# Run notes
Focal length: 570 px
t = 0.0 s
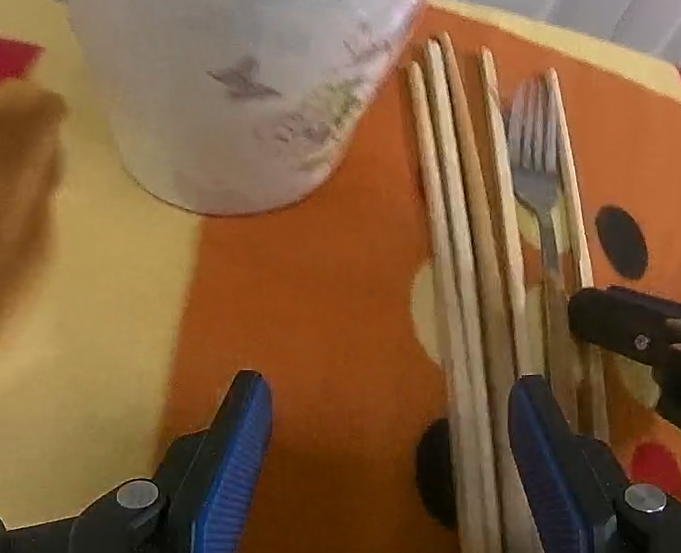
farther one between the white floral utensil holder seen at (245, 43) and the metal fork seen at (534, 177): The metal fork.
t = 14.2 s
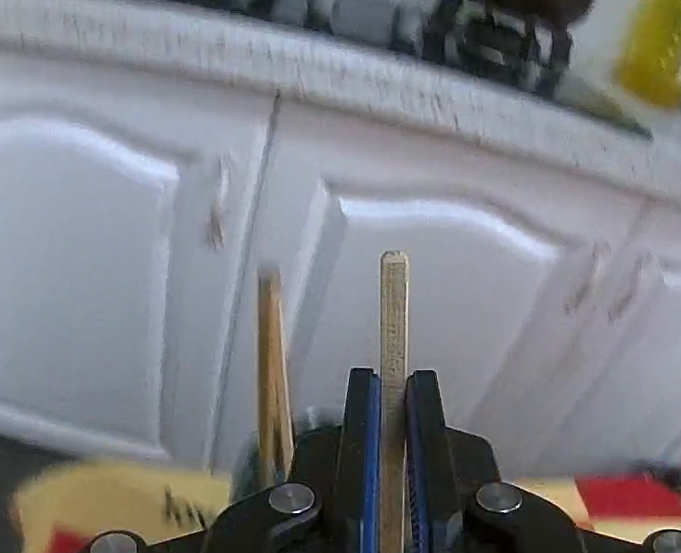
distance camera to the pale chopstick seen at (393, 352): 0.12 m.
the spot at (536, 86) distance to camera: 0.65 m.
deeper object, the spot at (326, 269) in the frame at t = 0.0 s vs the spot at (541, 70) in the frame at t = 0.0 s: The spot at (541, 70) in the frame at t = 0.0 s.
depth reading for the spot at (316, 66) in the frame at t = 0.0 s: 0.13 m.
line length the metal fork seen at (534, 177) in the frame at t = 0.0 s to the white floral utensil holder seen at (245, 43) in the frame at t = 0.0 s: 0.15 m.
